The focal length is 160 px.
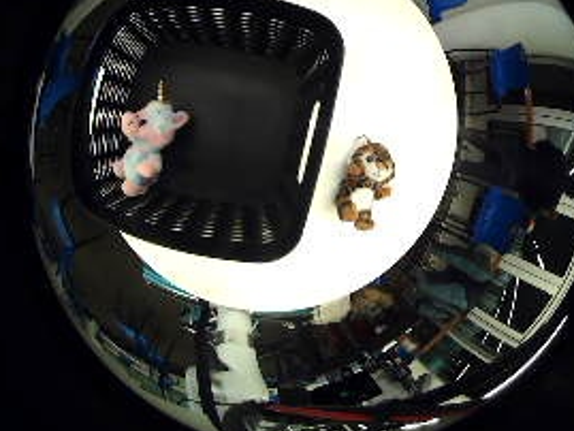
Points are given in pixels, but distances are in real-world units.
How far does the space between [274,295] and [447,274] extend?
63.56 inches

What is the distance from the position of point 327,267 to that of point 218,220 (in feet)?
0.958

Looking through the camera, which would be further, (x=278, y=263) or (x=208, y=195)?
(x=278, y=263)

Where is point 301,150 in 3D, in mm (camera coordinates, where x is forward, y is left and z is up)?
(192, -18, 82)

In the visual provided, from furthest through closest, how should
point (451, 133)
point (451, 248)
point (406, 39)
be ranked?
point (451, 248)
point (451, 133)
point (406, 39)

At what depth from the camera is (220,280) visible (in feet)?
1.218

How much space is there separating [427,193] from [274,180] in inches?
18.51

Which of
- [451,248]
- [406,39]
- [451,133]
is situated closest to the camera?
[406,39]

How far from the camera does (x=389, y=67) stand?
0.201m

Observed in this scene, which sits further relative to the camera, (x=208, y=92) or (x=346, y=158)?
(x=346, y=158)

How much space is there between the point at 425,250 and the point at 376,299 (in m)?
1.442

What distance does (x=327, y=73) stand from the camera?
0.125 m

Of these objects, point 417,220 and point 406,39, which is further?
point 417,220

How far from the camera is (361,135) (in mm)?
269

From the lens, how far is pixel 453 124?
291mm

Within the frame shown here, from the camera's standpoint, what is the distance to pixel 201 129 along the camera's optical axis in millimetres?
224

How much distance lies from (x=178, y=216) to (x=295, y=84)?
27.8 cm

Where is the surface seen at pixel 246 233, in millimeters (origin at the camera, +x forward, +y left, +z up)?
(224, 55, -26)

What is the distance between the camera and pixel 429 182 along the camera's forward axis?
14.37 inches

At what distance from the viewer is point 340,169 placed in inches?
11.64

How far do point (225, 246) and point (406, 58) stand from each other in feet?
1.776

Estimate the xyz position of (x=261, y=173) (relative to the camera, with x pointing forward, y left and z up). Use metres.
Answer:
(0.273, 0.046, 0.070)

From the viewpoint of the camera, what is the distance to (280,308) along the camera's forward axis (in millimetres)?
453
